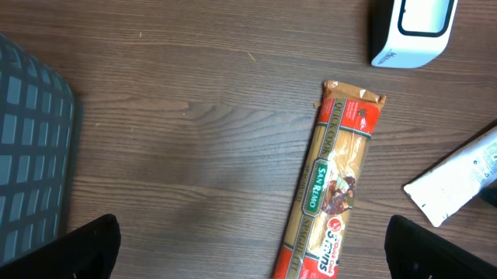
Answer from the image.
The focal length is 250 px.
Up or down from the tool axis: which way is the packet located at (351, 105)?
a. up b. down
b. down

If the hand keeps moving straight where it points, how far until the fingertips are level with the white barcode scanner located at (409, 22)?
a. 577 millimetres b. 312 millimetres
b. 312 millimetres

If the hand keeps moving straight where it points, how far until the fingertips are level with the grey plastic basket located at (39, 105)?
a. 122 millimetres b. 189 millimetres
b. 189 millimetres

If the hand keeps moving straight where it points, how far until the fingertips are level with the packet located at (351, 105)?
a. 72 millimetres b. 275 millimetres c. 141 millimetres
b. 275 millimetres

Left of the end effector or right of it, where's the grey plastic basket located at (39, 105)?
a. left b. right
a. left

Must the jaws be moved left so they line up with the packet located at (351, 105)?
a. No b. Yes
a. No

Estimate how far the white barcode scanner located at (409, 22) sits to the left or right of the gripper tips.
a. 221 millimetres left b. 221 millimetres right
b. 221 millimetres right

